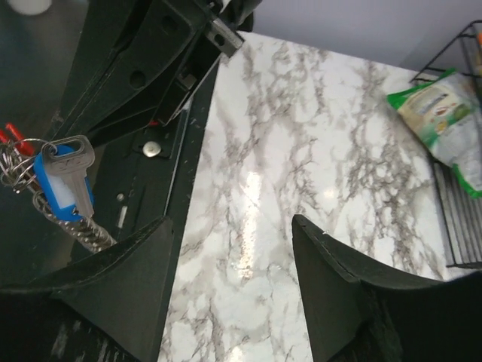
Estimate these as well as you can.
Operator: How far left/right must the TCP travel to sit in line with the red clip at (24,145)? Use cm.
Robot: left by 11.0 cm
Operator: How much reach is still needed along the approach axis to get level with the red clip at (24,145)? Use cm.
Robot: 3.5 cm
Operator: The silver key at (69,166) sideways from the fingers: how far? Use cm.
Robot: left by 9.0 cm
Operator: does the gripper need to shift right to line up with the blue key at (61,197)
Robot: no
Operator: In gripper-forward terms, how far away is the blue key at (61,197) from the tips? Use cm.
Robot: 2.1 cm
